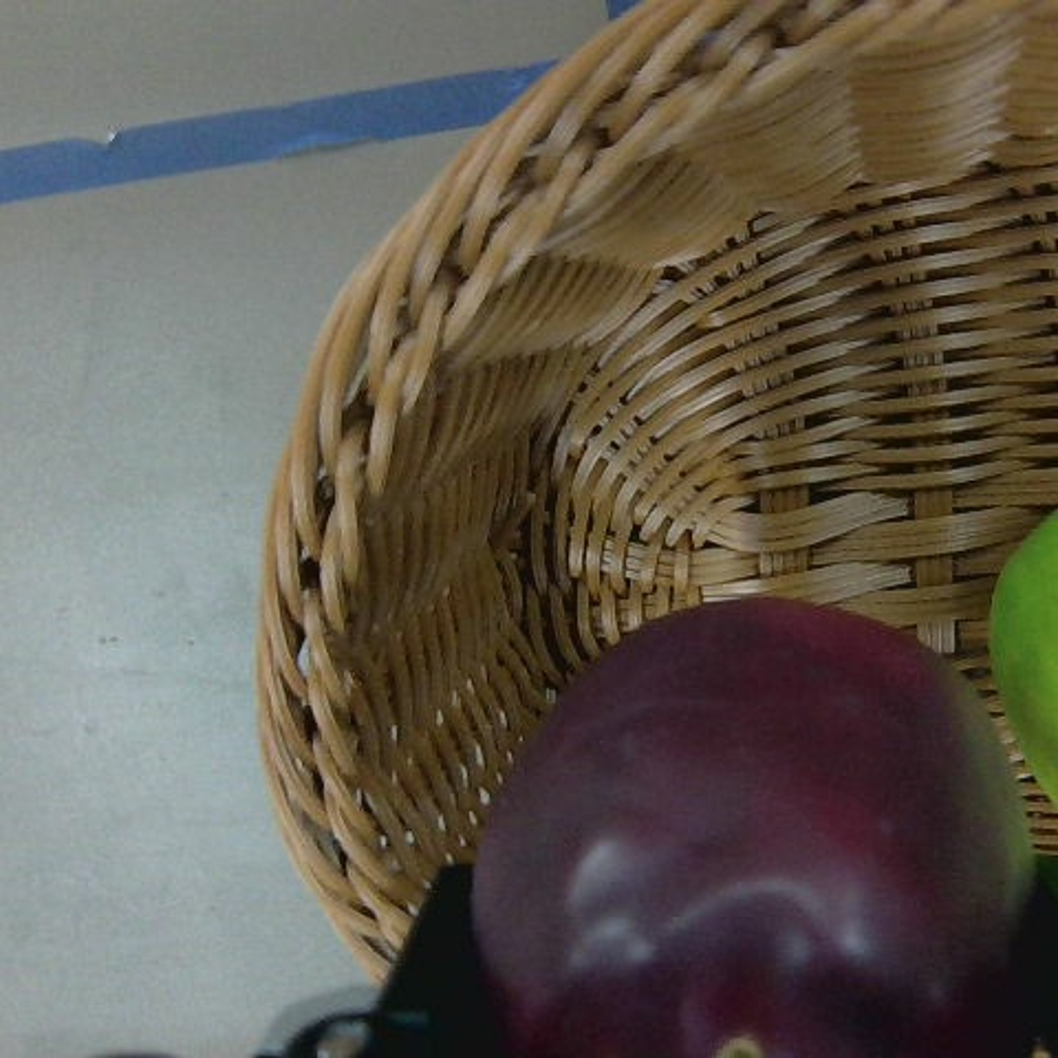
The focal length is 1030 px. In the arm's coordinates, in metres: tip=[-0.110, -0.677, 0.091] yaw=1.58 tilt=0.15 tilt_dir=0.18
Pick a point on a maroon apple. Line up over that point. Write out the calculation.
Maroon apple: at (754, 843)
Going straight down, the gripper lands at: (715, 680)
Error right in the image ≈ -0.003 m
Error up in the image ≈ 0.032 m, after correcting for the viewing angle (in raw pixels, the point is below the landing spot)
Image right, in the arm's axes = (cos(yaw), sin(yaw)) = (cos(1.58), sin(1.58)) = (-0.009, 1.000)
Image up, in the arm's axes = (-sin(yaw), cos(yaw)) = (-1.000, -0.009)
Move = error right × image right + error up × image up = -0.003 × (-0.009, 1.000) + 0.032 × (-1.000, -0.009) = (-0.032, -0.003) m
New position = tip + move = (-0.110, -0.677) + (-0.032, -0.003) = (-0.142, -0.680) m
Length of the move = √((-0.032)² + (-0.003)²) = 0.032 m
Already lined up (within 0.02 m)? 0.032 ≥ 0.02, so no
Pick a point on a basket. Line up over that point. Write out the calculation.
Basket: at (805, 292)
Going straight down, the gripper lands at: (715, 680)
Error right in the image ≈ 0.020 m
Error up in the image ≈ 0.090 m
Image right, in the arm's axes = (cos(yaw), sin(yaw)) = (cos(1.58), sin(1.58)) = (-0.009, 1.000)
Image up, in the arm's axes = (-sin(yaw), cos(yaw)) = (-1.000, -0.009)
Move = error right × image right + error up × image up = 0.020 × (-0.009, 1.000) + 0.090 × (-1.000, -0.009) = (-0.090, 0.019) m
New position = tip + move = (-0.110, -0.677) + (-0.090, 0.019) = (-0.200, -0.658) m
Length of the move = √((-0.090)² + 0.019²) = 0.092 m
Already lined up (within 0.02 m)? 0.092 ≥ 0.02, so no
